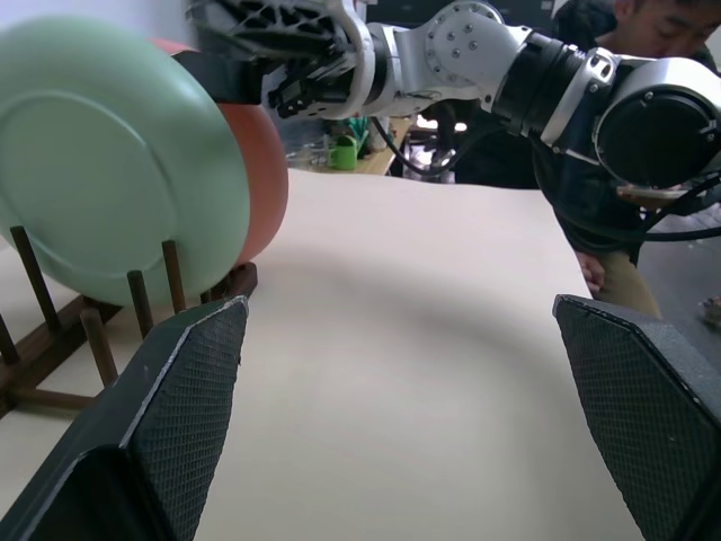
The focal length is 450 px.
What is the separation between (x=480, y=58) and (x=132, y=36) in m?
0.216

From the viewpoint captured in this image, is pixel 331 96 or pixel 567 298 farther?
pixel 331 96

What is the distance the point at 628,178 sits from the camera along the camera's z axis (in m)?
0.272

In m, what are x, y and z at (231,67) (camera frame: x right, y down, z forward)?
(-0.086, -0.136, 0.289)

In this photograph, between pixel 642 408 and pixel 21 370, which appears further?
pixel 21 370

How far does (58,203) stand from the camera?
28.1 cm

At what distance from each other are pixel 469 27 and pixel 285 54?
0.416 ft

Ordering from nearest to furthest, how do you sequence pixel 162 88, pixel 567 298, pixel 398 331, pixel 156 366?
pixel 156 366
pixel 567 298
pixel 162 88
pixel 398 331

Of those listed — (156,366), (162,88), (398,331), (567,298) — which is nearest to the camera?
(156,366)

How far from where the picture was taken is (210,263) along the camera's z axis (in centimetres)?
29.6

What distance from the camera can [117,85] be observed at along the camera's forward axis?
0.241 metres

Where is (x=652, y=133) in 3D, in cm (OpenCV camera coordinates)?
(16.9, -8.2, 25.6)

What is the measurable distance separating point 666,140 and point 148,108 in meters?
0.297

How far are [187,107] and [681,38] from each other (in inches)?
38.84

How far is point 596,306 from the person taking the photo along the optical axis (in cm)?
8.7

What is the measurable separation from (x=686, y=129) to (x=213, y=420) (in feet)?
0.953

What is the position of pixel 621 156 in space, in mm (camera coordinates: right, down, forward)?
(157, -72, 268)

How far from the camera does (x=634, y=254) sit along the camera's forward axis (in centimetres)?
96.7

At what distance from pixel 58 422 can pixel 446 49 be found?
353 millimetres

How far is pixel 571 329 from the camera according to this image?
0.094m

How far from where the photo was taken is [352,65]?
0.293 meters

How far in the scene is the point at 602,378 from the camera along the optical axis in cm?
8.2

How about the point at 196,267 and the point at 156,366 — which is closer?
the point at 156,366
